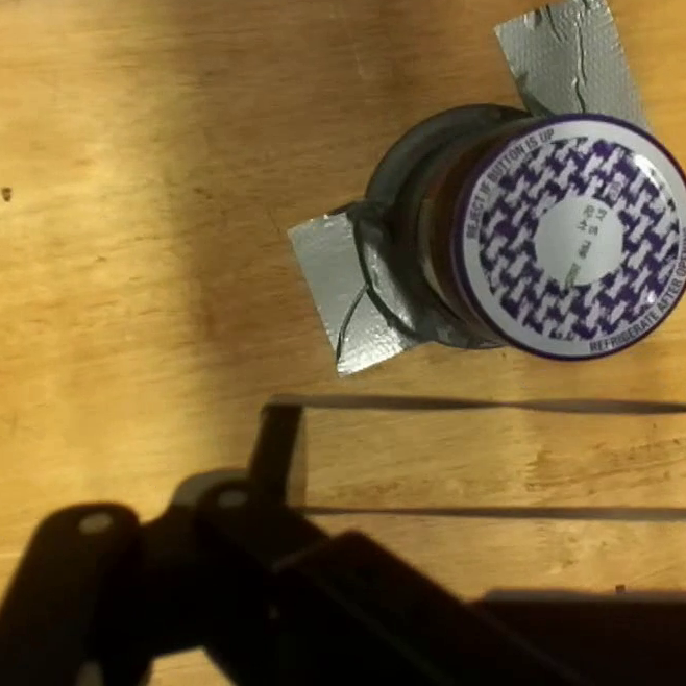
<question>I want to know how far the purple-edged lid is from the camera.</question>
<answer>Estimated at 20.4 cm.</answer>
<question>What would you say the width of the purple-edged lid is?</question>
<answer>Maybe 6.6 cm.</answer>
